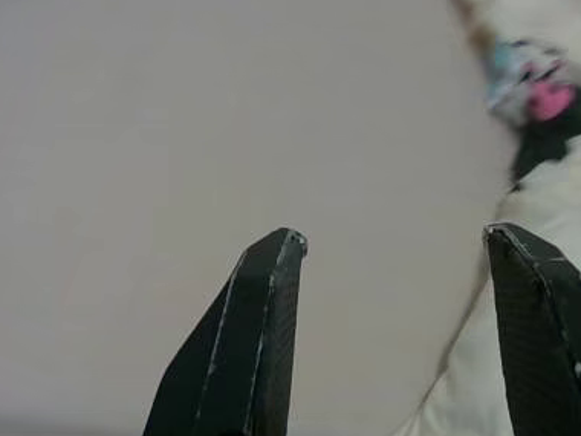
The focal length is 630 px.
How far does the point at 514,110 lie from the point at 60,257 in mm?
399

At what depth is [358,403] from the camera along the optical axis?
0.395 meters

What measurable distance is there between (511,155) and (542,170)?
40mm

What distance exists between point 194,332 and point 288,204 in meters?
0.407

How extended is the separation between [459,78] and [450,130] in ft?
0.255

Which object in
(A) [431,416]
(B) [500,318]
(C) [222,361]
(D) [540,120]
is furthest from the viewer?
(D) [540,120]

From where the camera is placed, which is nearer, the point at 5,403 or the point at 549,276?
the point at 549,276

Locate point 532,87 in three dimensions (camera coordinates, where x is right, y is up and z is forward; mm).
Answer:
(214, 115, 539)

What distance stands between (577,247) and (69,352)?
33.1cm

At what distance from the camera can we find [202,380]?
0.074m

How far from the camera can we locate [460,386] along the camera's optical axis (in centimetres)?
37.4

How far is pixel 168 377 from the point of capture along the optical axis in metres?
0.078

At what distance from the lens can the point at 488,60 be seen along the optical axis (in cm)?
61.8

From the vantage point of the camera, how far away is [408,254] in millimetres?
456

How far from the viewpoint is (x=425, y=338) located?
41.5cm

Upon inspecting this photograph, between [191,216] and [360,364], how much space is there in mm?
168

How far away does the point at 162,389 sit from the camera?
2.98 inches

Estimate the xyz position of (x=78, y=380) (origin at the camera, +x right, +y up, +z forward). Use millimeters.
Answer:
(-128, -98, 406)

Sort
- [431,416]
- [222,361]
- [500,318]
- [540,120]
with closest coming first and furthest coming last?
[222,361] < [500,318] < [431,416] < [540,120]

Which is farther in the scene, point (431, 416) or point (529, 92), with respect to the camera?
point (529, 92)

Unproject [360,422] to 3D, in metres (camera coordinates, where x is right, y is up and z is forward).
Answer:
(0.043, -0.125, 0.392)

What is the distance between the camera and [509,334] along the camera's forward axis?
0.097 metres
